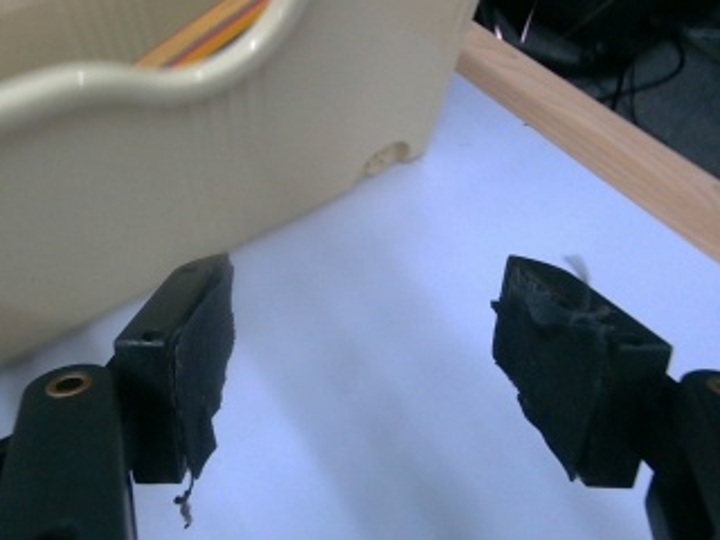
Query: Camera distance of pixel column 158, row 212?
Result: Roughly 23.2 cm.
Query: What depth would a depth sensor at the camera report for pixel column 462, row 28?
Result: Roughly 27.2 cm.
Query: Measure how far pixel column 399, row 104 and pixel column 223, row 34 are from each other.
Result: Roughly 10.6 cm.
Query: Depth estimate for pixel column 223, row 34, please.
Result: Roughly 24.5 cm.
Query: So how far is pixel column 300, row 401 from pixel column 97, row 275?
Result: Roughly 12.4 cm.
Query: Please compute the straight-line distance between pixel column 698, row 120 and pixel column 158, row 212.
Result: Roughly 152.8 cm.
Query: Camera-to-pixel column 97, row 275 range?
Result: Roughly 24.1 cm.
